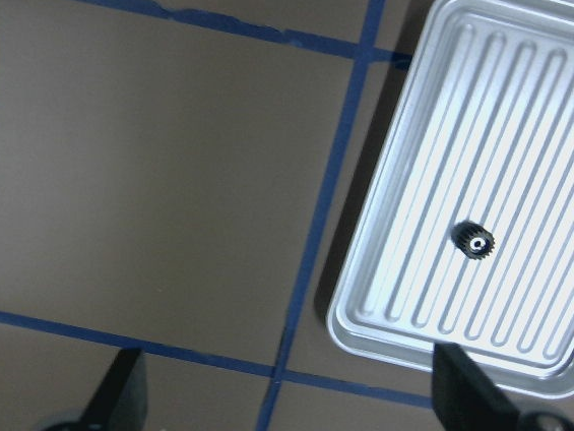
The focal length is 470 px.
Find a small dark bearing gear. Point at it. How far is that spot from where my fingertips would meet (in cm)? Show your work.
Where the fingertips would meet: at (286, 358), depth ≈ 16.0 cm
Small dark bearing gear: at (470, 238), depth ≈ 31.2 cm
Ahead = object depth - fingertip depth = 31.2 - 16.0 = 15.2 cm
Right of the fingertips ≈ 13.4 cm
Down from the fingertips ≈ -2.5 cm
Distance = sqrt(ahead^2 + right^2 + down^2) = sqrt(15.2^2 + 13.4^2 + (-2.5)^2) = 20.4 cm
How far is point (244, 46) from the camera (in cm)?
29.8
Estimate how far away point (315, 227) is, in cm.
32.7
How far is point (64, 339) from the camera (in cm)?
35.7
